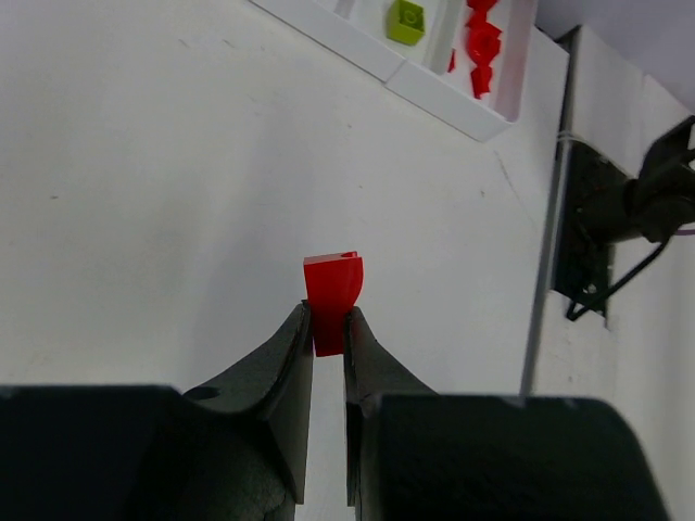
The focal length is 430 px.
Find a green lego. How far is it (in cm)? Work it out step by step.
Position in the image: (406, 15)
Edge pixels: (387, 22), (424, 22)
Size in pixels = 424 − 387 = 37 px
True size ≈ 3.7 cm
Depth = focal length × true size ÷ size in pixels = 430 × 3.7 ÷ 37 = 43.0 cm
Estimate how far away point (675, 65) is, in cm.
58.4
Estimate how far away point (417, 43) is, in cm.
43.3
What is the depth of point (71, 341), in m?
0.264
